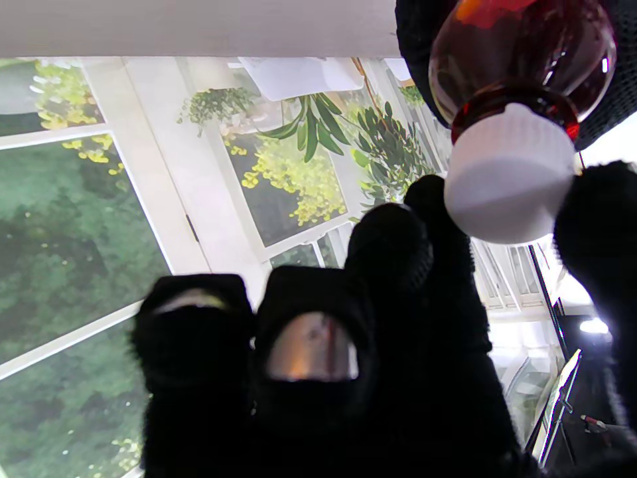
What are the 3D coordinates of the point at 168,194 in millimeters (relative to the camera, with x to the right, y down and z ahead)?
(-191, -57, 486)

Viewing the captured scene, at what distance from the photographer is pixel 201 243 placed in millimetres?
507

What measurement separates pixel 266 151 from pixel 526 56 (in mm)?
512

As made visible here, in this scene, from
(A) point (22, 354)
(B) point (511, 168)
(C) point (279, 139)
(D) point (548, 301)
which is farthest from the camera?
(D) point (548, 301)

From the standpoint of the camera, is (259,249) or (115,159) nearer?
(115,159)

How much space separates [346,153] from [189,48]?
12.68 inches

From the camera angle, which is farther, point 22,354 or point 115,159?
point 115,159

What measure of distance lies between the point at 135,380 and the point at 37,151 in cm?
27.2

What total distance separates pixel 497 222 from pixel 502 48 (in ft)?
0.174

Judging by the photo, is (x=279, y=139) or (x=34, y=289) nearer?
(x=34, y=289)

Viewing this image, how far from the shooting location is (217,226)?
0.524 m

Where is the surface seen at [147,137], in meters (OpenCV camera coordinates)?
(-0.213, -0.128, 0.477)

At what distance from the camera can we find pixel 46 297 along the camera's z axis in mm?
400

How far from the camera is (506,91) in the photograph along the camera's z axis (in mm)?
94

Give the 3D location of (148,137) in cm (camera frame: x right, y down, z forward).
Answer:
(-21.3, -12.8, 47.8)

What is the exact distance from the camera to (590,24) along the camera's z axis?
96 mm

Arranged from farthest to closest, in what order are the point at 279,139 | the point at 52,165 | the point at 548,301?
the point at 548,301 → the point at 279,139 → the point at 52,165

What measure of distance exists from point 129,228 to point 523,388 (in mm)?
1215

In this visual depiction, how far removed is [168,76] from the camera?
499 millimetres

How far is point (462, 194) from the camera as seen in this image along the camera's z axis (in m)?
0.090

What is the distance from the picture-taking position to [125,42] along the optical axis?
43.6cm

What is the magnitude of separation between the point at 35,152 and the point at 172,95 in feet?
0.559

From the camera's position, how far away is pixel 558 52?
0.096 m
